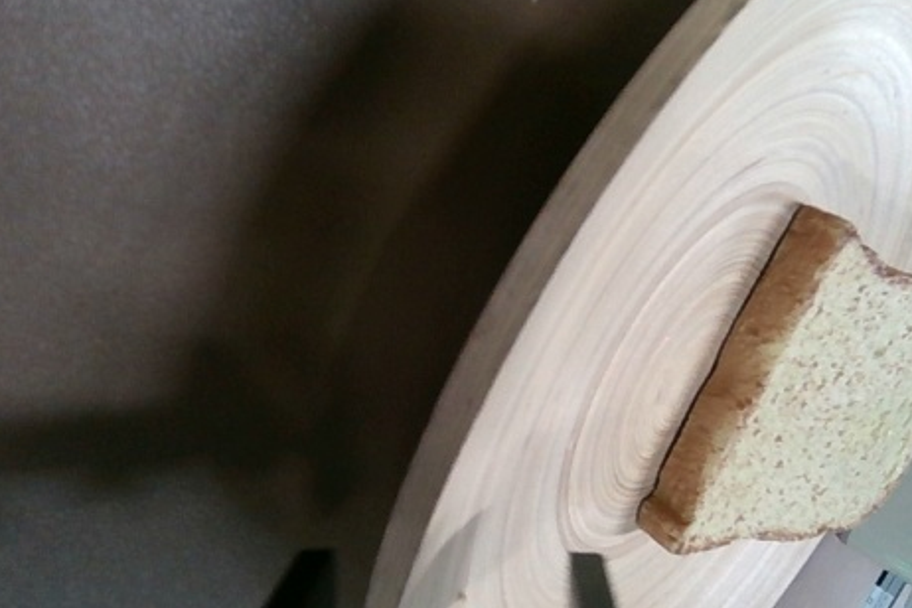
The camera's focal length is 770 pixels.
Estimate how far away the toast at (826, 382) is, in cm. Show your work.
Actual span ≈ 10.5 cm
Endpoints: (738, 540), (891, 268)
Span in pixels = √((891 − 738)² + (540 − 268)²) = 312 px
Depth = focal length × actual span / span in pixels = 770 × 10.5 / 312 = 25.9 cm
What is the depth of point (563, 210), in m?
0.11
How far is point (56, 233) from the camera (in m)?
0.10
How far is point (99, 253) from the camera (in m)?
0.10
